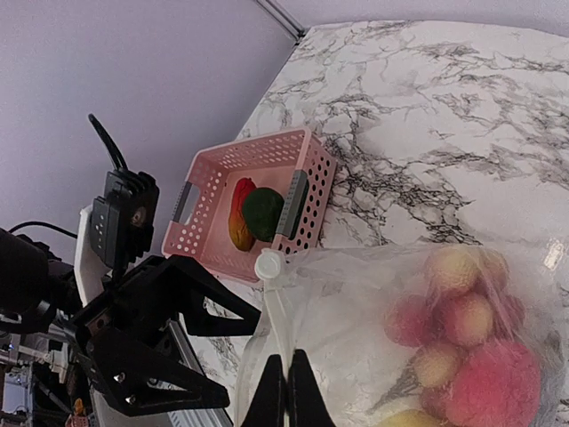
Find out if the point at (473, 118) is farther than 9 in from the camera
yes
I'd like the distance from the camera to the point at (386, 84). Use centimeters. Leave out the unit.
42.2
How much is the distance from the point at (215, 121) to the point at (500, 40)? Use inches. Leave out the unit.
24.3
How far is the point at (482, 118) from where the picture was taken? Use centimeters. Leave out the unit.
29.6
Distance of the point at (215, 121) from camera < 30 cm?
no
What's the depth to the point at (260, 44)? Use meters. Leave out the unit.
0.696
